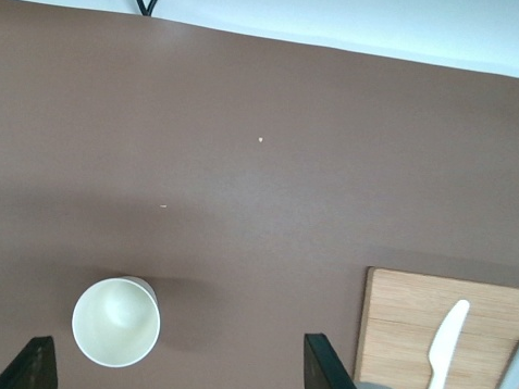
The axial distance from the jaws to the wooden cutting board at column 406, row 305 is 10 in.
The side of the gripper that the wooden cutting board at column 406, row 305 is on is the right.
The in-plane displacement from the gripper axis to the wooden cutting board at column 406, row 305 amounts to 9 in to the right and 4 in down.
